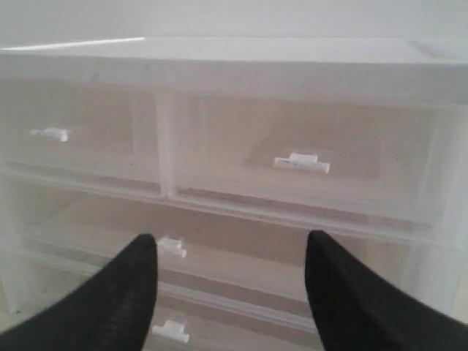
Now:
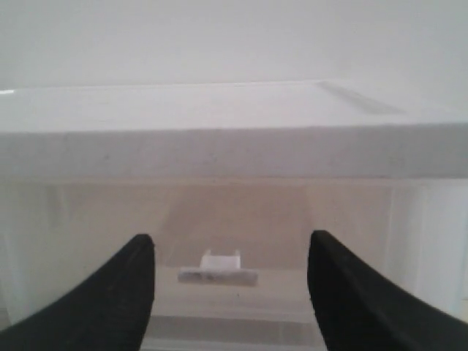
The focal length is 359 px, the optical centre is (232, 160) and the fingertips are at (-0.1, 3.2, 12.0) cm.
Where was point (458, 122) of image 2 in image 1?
out of view
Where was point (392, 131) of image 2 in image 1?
[441, 68]
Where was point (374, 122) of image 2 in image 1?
[428, 61]
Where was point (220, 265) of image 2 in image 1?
[303, 159]
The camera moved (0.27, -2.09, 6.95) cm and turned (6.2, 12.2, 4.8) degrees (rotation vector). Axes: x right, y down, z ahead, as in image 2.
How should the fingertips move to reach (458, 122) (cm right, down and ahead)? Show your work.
Same point in image 1: out of view, so can't triangulate
Depth ≈ 11.7 cm
Right of the camera = (x − centre x) × depth ÷ focal length = (458 − 232) × 11.7 ÷ 359 = 7.4 cm
Down from the camera = (y − centre y) × depth ÷ focal length = (122 − 160) × 11.7 ÷ 359 = -1.2 cm
From the fingertips = (right, down, depth) − fingertips = (7.4, -1.2, 11.7) − (-0.1, 3.2, 12.0) = (7.5, -4.4, -0.3) cm
Would the fingertips close on that exact spot? no
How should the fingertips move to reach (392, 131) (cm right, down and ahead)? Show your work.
Same point in image 1: (441, 68)
Lens distortion: small
Without the rotation = (441, 68) rotated by (-6.2, -12.2, -4.8) degrees = (340, 103)
Shift in x = 340 − 392 = -52 px
Pixels from centre = 340 − 232 = 108 px
Depth = (focal length × move right − pixels from centre × move ahead) ÷ shift = (359 × 0.27 − 108 × 6.95) ÷ (-52) = (96.93 − 750.6) ÷ (-52) = -653.67 ÷ (-52) = 12.6 cm
Right of the camera = (x − centre x) × depth ÷ focal length = (392 − 232) × 12.6 ÷ 359 = 5.6 cm
Down from the camera = (y − centre y) × depth ÷ focal length = (131 − 160) × 12.6 ÷ 359 = -1.0 cm
From the fingertips = (right, down, depth) − fingertips = (5.6, -1.0, 12.6) − (-0.1, 3.2, 12.0) = (5.7, -4.2, 0.6) cm
Would the fingertips close on that exact spot? no
